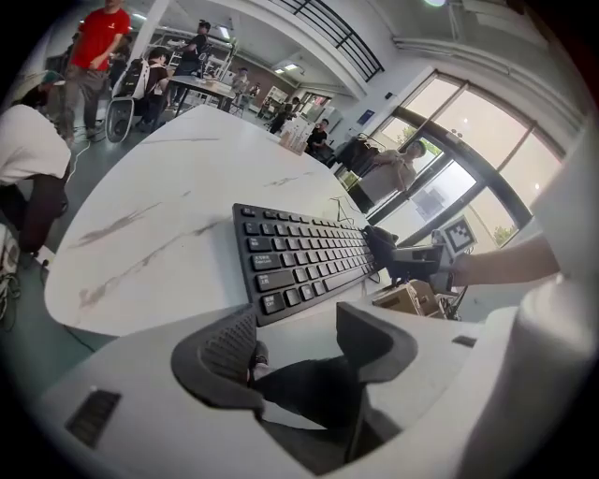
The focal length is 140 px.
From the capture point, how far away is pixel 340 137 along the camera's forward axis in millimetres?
3243

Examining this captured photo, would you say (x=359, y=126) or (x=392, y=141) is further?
(x=359, y=126)

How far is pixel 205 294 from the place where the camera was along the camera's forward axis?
98mm

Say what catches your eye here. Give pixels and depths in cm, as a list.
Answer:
- keyboard [300, 258]: 16.0 cm

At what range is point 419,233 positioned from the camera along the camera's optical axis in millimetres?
2010

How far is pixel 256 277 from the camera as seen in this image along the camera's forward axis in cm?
11.7

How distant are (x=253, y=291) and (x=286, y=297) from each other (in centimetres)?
3.2

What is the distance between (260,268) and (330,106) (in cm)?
572.4

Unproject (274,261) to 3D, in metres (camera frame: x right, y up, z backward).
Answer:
(-0.022, -0.026, -0.137)

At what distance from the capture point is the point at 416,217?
6.932 feet

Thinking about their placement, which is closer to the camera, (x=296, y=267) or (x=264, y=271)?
(x=264, y=271)

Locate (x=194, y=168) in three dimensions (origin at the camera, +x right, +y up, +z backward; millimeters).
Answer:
(-153, 99, -170)

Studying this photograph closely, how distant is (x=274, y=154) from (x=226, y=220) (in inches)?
12.90

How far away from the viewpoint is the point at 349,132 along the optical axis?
3.020 meters

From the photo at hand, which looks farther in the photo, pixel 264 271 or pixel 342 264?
pixel 342 264

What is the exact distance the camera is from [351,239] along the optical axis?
0.285 metres

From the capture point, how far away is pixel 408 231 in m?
2.202

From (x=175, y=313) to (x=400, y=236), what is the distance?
3023mm
